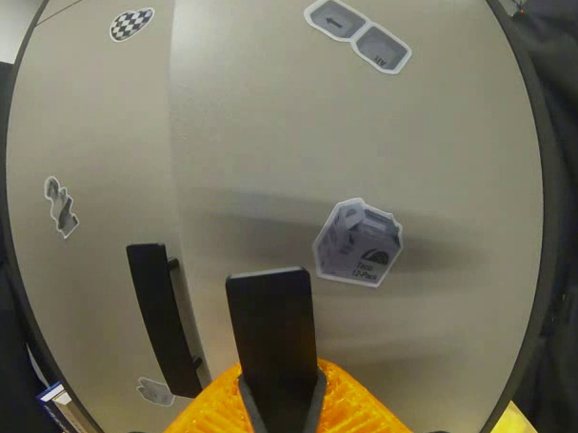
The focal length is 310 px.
**Which one is closer up, point [419, 279] or point [258, 291]? Answer in a sentence.**
Point [419, 279] and point [258, 291] differ in depth, and the closer of them is point [258, 291].

**Which one is closer up, point [147, 230] or point [417, 114]? Answer in a sentence.**
Point [147, 230] and point [417, 114] differ in depth, and the closer of them is point [417, 114].

**In this picture, how far from the camera is point [397, 382]? A rough figure will do. Answer in a sentence.**
Seen from the camera, point [397, 382] lies at a depth of 0.14 m.

**How far away from the viewer does point [464, 346] sit? A rough figure will do. Answer in a sentence.**
From the lens, point [464, 346] is about 0.14 m away.

**How far from the camera would you say point [186, 230] is? A rough figure will do. Answer in a sentence.**
Point [186, 230] sits 0.14 m from the camera.

**How far is point [464, 346] from point [147, 230]? A rough figure will do. Answer in a sentence.**
The Euclidean distance from point [464, 346] to point [147, 230] measures 0.20 m.

**How far apart are point [397, 382] and point [417, 114] in real space, point to point? A rough figure will do. Answer in a sentence.**
As the crow flies, point [397, 382] to point [417, 114] is 0.16 m.

